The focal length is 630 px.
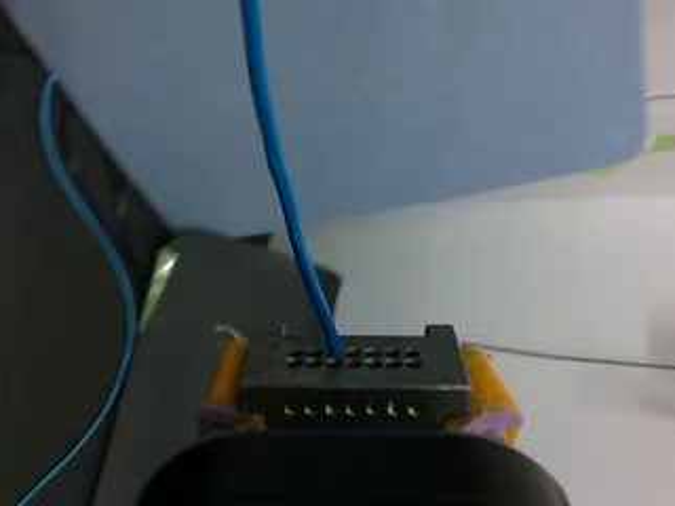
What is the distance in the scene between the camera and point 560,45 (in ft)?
2.232

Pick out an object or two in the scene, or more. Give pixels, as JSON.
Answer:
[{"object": "blue cable", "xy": [275, 159]}, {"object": "black connector", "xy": [355, 382]}]

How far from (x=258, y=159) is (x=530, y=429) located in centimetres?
54.2

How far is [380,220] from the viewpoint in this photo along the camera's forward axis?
41.65 inches

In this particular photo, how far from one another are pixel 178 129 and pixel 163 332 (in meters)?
0.281

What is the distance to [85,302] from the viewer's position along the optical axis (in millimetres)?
815

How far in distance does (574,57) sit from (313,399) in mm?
677

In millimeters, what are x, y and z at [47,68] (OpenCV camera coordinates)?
(-342, -217, 763)

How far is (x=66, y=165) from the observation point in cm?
78.9

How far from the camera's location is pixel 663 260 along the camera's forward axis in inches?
35.56

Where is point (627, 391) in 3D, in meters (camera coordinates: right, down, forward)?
(0.404, 0.193, 0.877)

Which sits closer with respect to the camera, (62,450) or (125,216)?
(62,450)

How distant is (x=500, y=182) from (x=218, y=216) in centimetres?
39.3

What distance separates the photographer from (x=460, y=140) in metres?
0.774

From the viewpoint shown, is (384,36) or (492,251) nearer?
(384,36)

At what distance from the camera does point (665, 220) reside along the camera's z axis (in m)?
0.915

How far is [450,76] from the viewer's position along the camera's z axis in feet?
2.355

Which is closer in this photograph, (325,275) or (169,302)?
(169,302)
